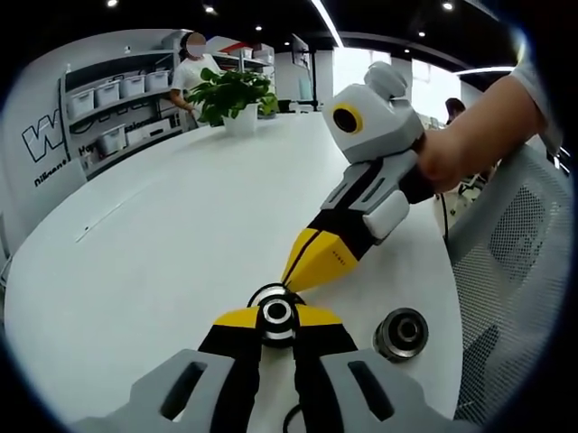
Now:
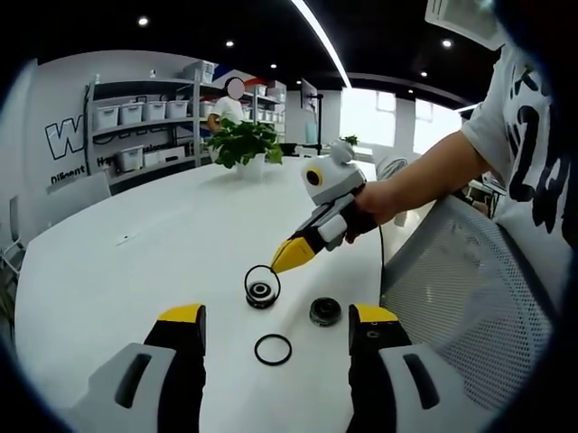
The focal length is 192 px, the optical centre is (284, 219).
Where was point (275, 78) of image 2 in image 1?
[261, 41]
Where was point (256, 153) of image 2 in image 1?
[247, 104]
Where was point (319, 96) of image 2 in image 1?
[311, 51]
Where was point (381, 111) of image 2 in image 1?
hidden
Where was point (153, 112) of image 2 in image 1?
[132, 87]
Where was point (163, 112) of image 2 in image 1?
[143, 86]
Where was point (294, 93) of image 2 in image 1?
[283, 54]
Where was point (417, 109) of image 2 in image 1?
[414, 69]
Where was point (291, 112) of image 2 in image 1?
[280, 73]
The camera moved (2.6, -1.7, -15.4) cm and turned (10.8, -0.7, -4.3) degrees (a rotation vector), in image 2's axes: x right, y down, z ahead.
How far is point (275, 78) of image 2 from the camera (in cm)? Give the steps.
Match in image 1: (261, 41)
Lens distortion: too large to triangulate
Depth ≈ 412.6 cm
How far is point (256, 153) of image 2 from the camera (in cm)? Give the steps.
Match in image 1: (247, 104)
Lens distortion: too large to triangulate
Depth ≈ 84.0 cm
